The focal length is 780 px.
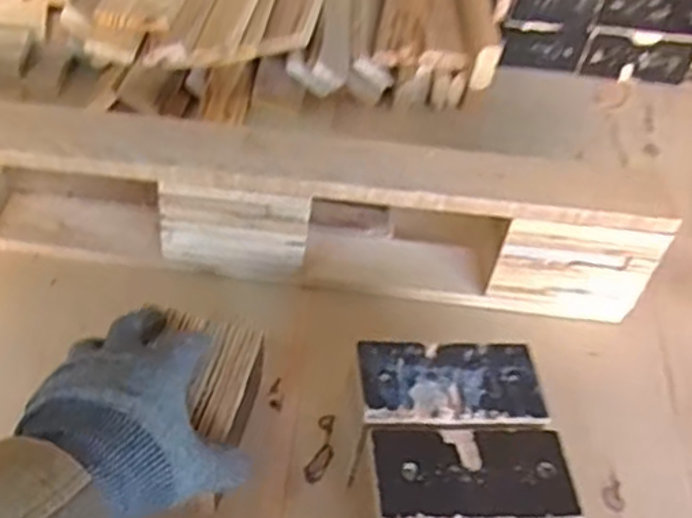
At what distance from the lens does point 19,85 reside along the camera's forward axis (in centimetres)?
77.9

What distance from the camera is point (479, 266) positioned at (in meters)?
0.68

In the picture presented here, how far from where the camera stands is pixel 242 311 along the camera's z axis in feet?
2.09

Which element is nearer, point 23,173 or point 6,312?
point 6,312

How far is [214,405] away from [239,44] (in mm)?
394

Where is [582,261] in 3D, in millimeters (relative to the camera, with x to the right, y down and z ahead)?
(183, 2, 634)

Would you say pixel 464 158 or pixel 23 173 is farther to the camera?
pixel 23 173

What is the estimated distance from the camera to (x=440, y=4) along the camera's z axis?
857 mm

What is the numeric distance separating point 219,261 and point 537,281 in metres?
0.26

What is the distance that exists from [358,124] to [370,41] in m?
0.09

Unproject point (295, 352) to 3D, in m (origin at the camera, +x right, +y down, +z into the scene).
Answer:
(-0.040, 0.074, 0.616)

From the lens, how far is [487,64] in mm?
780

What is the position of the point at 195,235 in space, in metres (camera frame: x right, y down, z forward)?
(-0.121, -0.019, 0.621)

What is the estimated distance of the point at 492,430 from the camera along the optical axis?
49.5 centimetres

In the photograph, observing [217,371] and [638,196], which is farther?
[638,196]

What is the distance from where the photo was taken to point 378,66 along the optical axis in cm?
80.6

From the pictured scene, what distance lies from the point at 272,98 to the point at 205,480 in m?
0.46

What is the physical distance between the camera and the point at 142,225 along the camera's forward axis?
2.208ft

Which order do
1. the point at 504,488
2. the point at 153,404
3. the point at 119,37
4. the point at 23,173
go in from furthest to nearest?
the point at 119,37, the point at 23,173, the point at 504,488, the point at 153,404

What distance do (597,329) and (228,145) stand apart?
338mm

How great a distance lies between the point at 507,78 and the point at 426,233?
28.6cm

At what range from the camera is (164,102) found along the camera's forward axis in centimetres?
76.4

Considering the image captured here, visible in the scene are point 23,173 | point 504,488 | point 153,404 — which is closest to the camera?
point 153,404
